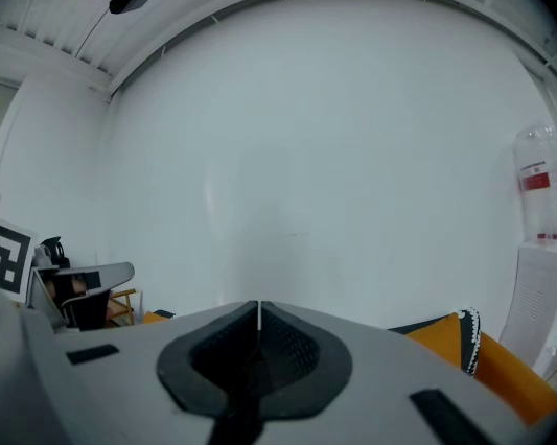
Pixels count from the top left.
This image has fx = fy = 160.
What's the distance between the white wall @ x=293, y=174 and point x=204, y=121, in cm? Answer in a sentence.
The white wall @ x=293, y=174 and point x=204, y=121 sit about 50.1 centimeters from each other.
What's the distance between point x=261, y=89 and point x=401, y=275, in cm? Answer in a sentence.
Point x=261, y=89 and point x=401, y=275 sit about 86.1 centimeters from each other.
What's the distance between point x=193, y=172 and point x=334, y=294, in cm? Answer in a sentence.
Point x=193, y=172 and point x=334, y=294 sit about 73.0 centimeters from each other.
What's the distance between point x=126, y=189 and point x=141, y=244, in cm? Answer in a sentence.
Point x=126, y=189 and point x=141, y=244 sit about 40.1 centimeters from each other.
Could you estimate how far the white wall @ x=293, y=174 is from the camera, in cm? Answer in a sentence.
The white wall @ x=293, y=174 is at a depth of 51.8 centimeters.
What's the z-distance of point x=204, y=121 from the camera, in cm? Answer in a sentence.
From where the picture was taken, point x=204, y=121 is about 61.0 centimeters away.
